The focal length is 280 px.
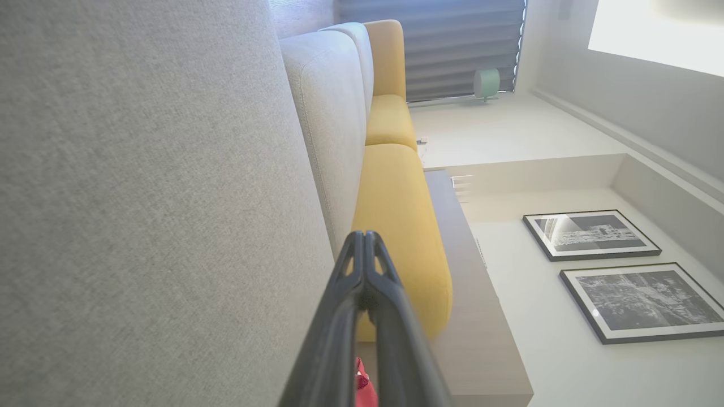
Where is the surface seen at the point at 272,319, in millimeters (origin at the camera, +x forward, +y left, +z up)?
(261, 85, -99)

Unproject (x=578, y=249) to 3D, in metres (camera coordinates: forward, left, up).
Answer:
(1.527, -1.225, -0.188)

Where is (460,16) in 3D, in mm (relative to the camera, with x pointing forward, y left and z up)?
(3022, -1104, 2232)

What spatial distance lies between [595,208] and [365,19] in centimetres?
295.6

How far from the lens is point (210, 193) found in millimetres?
189

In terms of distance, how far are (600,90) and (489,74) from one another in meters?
1.130

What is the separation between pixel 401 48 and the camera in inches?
101.00

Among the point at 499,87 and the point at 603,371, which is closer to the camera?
the point at 603,371

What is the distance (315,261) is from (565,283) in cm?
148.0

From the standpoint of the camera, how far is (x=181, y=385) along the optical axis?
16.0cm

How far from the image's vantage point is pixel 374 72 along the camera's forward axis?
259.5 centimetres

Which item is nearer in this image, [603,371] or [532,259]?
[603,371]

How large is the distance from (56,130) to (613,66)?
3.245 m

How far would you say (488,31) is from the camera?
10.116 ft

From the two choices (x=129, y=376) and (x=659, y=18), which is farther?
(x=659, y=18)

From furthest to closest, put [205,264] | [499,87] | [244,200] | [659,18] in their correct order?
[499,87] → [659,18] → [244,200] → [205,264]

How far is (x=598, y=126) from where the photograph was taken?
7.368 feet

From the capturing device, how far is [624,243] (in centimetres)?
151.2

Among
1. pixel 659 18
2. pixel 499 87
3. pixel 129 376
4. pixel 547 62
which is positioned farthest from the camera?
pixel 499 87

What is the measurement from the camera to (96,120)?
119mm

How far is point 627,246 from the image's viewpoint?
148.9 centimetres

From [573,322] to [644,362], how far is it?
0.864 feet

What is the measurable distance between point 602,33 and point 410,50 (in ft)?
6.022
